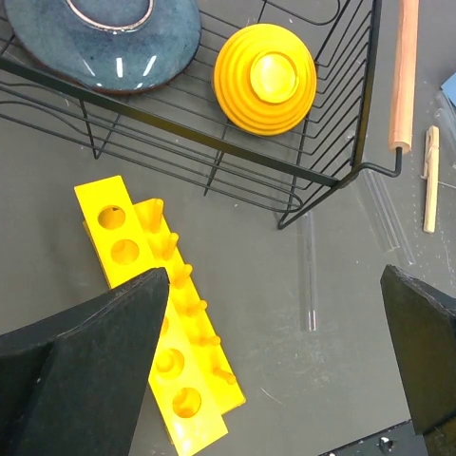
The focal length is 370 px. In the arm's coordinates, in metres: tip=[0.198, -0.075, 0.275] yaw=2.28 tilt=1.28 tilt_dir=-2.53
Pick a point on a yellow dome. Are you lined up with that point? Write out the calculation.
Yellow dome: at (264, 73)
Going straight down, the gripper lands at: (196, 337)
Error right in the picture ~ 0.041 m
Error up in the picture ~ 0.269 m
Picture right, in the arm's axes = (cos(yaw), sin(yaw)) = (cos(2.28), sin(2.28)) = (-0.651, 0.759)
Picture up, in the arm's axes = (-sin(yaw), cos(yaw)) = (-0.759, -0.651)
Move = error right * picture right + error up * picture up = 0.041 * (-0.651, 0.759) + 0.269 * (-0.759, -0.651) = (-0.231, -0.144) m
New position = tip + move = (0.198, -0.075) + (-0.231, -0.144) = (-0.033, -0.219) m
Length of the move = sqrt((-0.231)**2 + (-0.144)**2) = 0.272 m
Lined up (within 0.02 m)? 0.272 >= 0.02, so no
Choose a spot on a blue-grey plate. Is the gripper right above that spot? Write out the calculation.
Blue-grey plate: at (115, 47)
Going straight down, the gripper lands at: (196, 337)
Error right in the picture ~ -0.118 m
Error up in the picture ~ 0.297 m
Picture right, in the arm's axes = (cos(yaw), sin(yaw)) = (cos(2.28), sin(2.28)) = (-0.651, 0.759)
Picture up, in the arm's axes = (-sin(yaw), cos(yaw)) = (-0.759, -0.651)
Move = error right * picture right + error up * picture up = -0.118 * (-0.651, 0.759) + 0.297 * (-0.759, -0.651) = (-0.149, -0.283) m
New position = tip + move = (0.198, -0.075) + (-0.149, -0.283) = (0.049, -0.358) m
Length of the move = sqrt((-0.149)**2 + (-0.283)**2) = 0.320 m
Lined up (within 0.02 m)? 0.320 >= 0.02, so no
